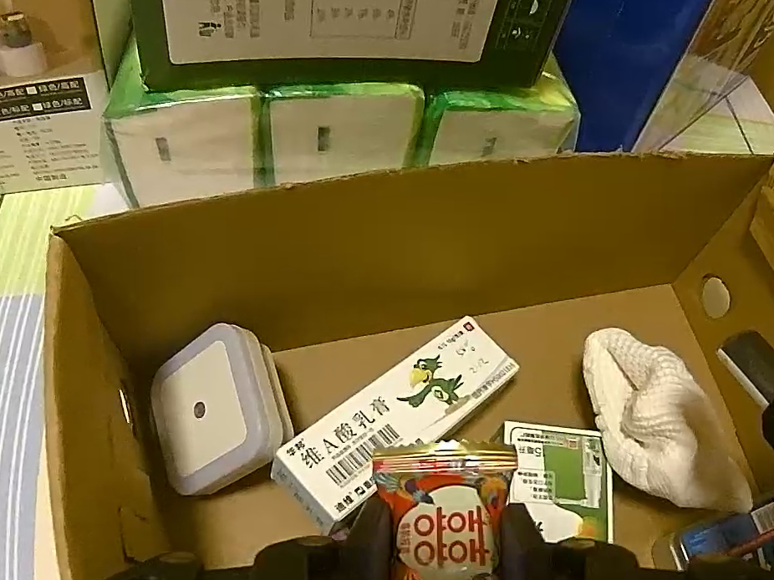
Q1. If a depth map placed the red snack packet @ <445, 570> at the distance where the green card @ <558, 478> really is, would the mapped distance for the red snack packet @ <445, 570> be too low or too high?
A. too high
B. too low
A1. A.

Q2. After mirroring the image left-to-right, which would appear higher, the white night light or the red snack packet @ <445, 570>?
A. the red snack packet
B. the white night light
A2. B.

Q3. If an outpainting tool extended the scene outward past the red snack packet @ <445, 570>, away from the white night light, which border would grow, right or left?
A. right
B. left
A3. A.

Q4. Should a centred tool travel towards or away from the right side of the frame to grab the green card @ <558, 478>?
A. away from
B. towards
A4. B.

